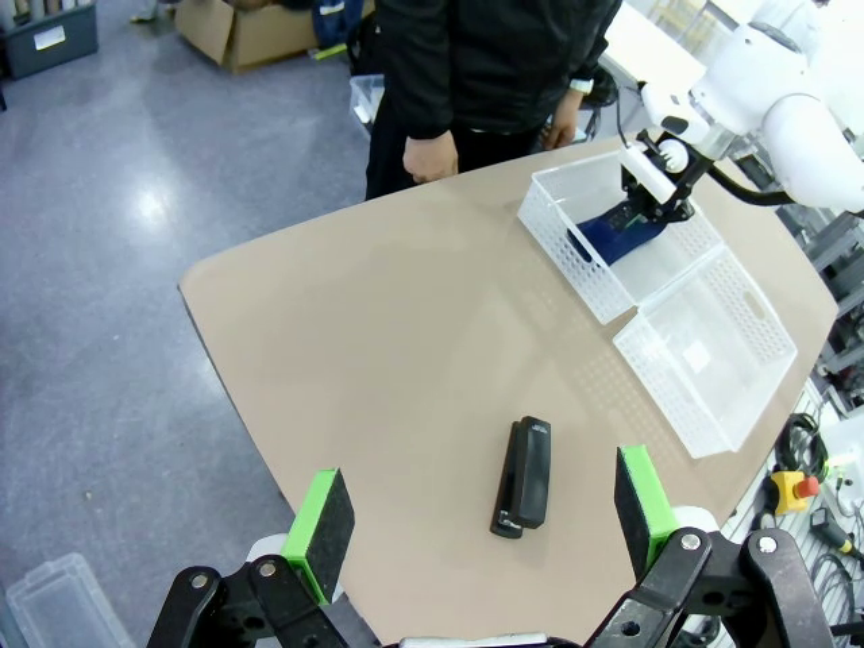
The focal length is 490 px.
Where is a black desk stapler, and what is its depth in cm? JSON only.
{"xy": [523, 492], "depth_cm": 42.3}
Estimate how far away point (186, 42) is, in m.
1.946
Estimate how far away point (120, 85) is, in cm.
170.4
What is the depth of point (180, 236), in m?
1.461
